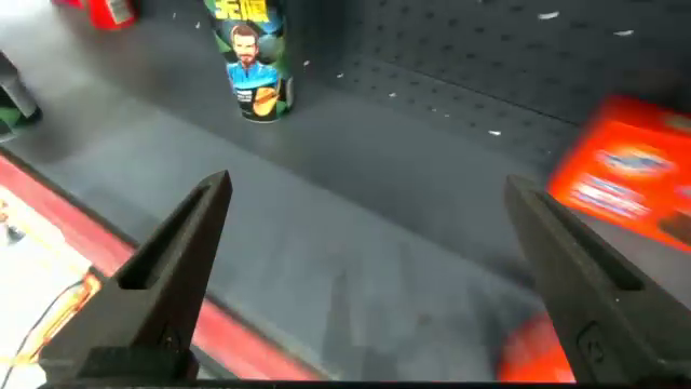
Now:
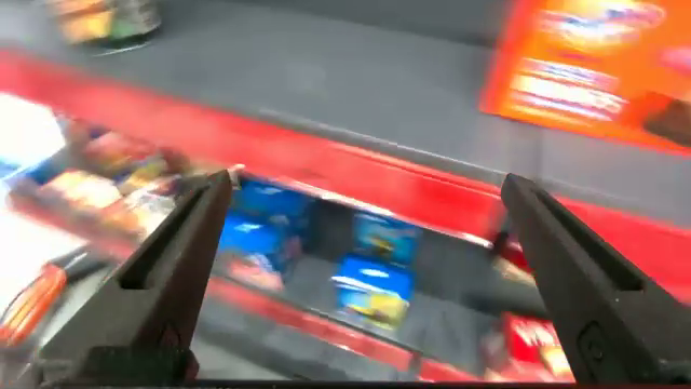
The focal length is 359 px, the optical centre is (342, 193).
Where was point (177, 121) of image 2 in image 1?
[215, 324]
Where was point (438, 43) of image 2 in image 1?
[469, 271]
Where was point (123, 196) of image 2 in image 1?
hidden
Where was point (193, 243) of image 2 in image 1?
on the gripper
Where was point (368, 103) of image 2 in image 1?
[388, 351]
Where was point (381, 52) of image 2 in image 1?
[412, 275]
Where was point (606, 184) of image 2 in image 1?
out of view
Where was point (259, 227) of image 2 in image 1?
hidden
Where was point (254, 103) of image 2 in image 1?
[284, 330]
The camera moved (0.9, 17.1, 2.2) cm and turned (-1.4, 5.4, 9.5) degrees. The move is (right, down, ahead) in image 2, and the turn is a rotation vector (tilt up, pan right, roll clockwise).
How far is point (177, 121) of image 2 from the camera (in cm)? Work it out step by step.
Same point in image 1: (215, 324)
Lens distortion: small
With the camera's turn undone = (215, 324) rotated by (1.4, -5.4, -9.5) degrees = (201, 341)
Shift in y = 341 − 121 = 220 px
Pixels from centre = 341 − 193 = 148 px
Depth = (focal length × move down − pixels from centre × move ahead) / shift = (359 × 17.1 − 148 × 2.2) / 220 = (6138.9 − 325.6) / 220 = 5813.3 / 220 = 26.4 cm
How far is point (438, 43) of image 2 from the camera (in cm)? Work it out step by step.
Same point in image 1: (469, 271)
Lens distortion: small
With the camera's turn undone = (469, 271) rotated by (1.4, -5.4, -9.5) degrees = (442, 241)
Shift in y = 241 − 43 = 198 px
Pixels from centre = 241 − 193 = 48 px
Depth = (focal length × move down − pixels from centre × move ahead) / shift = (359 × 17.1 − 48 × 2.2) / 198 = (6138.9 − 105.6) / 198 = 6033.3 / 198 = 30.5 cm
